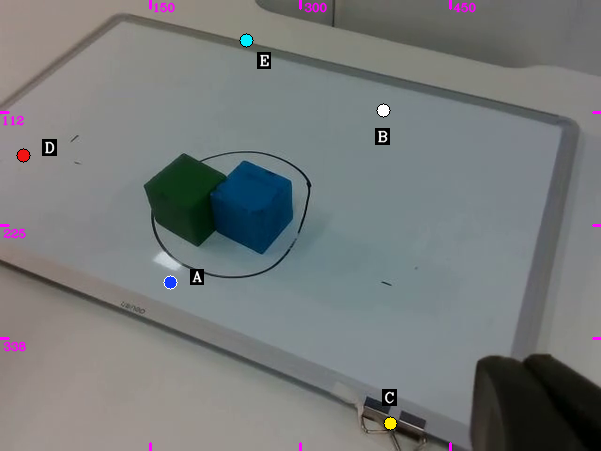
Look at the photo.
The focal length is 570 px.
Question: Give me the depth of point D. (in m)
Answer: 0.579 m

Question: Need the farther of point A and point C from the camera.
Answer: point A

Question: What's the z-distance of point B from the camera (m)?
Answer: 0.615 m

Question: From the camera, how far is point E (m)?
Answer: 0.711 m

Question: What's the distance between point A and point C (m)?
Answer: 0.206 m

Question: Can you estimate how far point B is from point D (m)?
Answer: 0.373 m

